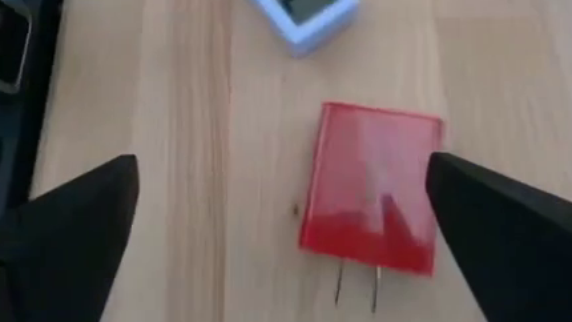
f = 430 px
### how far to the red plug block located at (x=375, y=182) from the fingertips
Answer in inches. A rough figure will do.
I'd put it at 2 in.

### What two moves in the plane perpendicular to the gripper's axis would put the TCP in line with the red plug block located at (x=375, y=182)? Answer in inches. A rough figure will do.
The gripper should go 1 in to the right and 1 in down.

